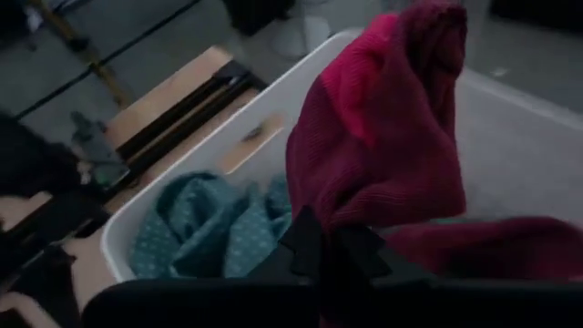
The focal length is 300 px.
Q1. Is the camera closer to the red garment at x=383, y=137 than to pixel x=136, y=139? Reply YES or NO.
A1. YES.

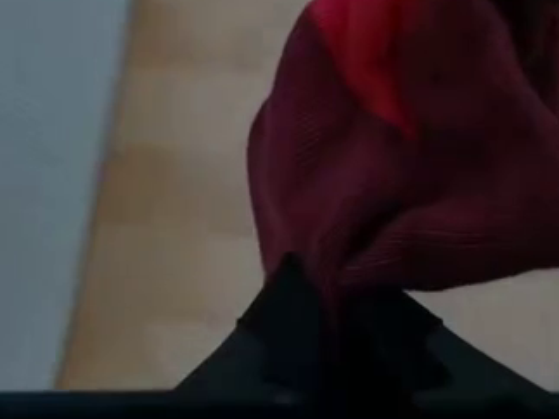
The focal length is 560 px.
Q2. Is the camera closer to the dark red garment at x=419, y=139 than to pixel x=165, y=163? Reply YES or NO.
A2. YES.

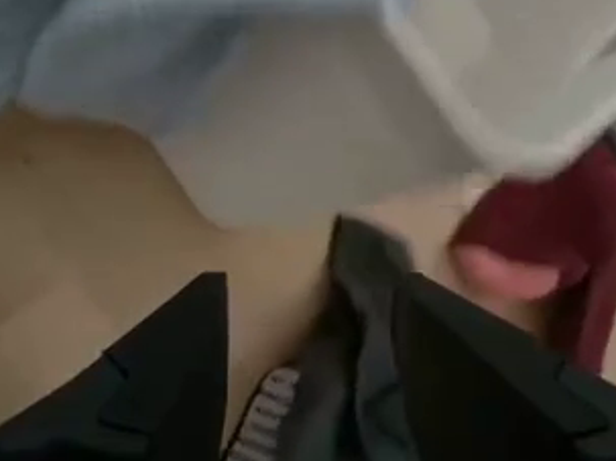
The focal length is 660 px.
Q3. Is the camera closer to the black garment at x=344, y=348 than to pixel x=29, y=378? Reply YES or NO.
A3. NO.

